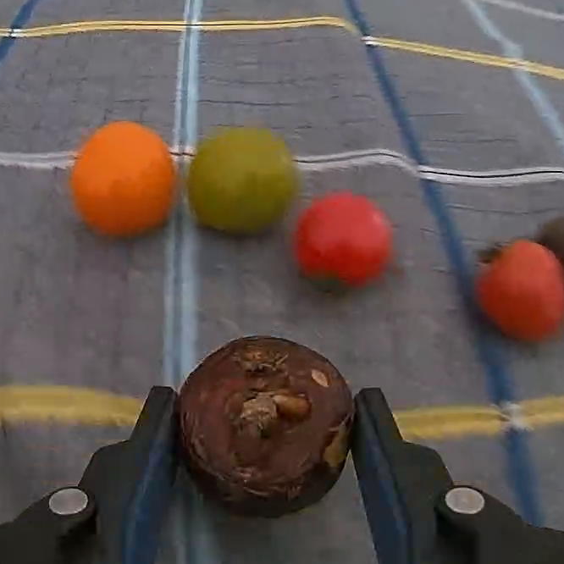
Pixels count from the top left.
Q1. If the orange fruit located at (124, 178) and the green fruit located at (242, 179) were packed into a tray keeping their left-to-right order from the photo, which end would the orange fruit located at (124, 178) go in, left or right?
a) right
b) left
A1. b

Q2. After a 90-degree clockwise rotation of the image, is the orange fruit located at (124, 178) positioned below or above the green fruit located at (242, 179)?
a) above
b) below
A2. a

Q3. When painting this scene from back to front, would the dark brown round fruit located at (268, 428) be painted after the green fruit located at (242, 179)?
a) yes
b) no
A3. a

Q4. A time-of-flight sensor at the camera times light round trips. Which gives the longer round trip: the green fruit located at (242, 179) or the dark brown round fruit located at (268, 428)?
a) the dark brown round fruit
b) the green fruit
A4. b

